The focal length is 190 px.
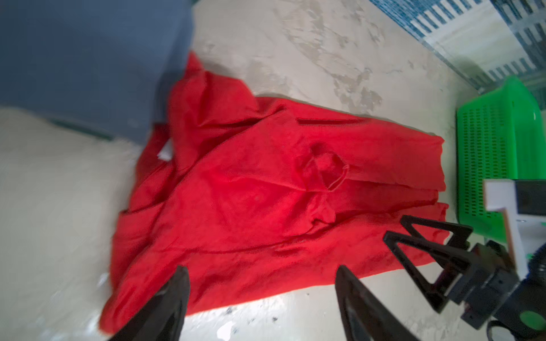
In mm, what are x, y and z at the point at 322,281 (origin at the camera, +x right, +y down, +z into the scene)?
(80, 147, 257)

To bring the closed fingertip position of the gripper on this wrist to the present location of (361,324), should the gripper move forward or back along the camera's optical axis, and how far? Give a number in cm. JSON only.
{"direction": "back", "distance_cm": 2.1}

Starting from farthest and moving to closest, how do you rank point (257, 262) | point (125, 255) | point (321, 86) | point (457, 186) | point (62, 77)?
point (457, 186), point (321, 86), point (257, 262), point (125, 255), point (62, 77)

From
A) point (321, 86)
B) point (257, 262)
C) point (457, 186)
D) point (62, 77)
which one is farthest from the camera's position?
point (457, 186)

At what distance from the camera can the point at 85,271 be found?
165 millimetres

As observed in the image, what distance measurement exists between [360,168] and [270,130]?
185mm

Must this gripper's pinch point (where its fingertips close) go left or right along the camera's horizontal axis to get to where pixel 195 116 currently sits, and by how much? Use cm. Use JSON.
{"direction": "left", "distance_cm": 6.2}

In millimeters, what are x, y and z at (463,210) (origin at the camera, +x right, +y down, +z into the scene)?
(480, 102, 457)

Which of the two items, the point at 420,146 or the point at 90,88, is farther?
the point at 420,146

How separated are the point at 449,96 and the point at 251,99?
0.579 m

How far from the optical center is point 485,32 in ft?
1.440

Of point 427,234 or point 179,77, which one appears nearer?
point 179,77

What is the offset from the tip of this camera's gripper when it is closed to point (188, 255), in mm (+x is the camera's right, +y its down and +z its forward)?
(-74, 33, 95)

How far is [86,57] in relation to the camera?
11.8 centimetres

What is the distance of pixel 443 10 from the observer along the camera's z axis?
16.09 inches

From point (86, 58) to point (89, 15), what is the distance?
0.024m

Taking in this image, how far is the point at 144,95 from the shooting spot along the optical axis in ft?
0.458

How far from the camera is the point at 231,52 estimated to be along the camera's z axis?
0.789ft

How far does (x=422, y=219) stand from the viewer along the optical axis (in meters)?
0.305

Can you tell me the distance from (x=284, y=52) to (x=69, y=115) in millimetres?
251

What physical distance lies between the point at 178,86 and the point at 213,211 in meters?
0.119

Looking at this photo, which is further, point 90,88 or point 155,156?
point 155,156

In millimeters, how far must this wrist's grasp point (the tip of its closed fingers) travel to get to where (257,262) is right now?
136

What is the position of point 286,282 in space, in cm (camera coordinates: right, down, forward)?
(2.7, 13.0, 22.4)

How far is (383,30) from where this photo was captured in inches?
15.37

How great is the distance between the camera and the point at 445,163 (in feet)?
1.527

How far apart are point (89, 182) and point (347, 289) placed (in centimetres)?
21.5
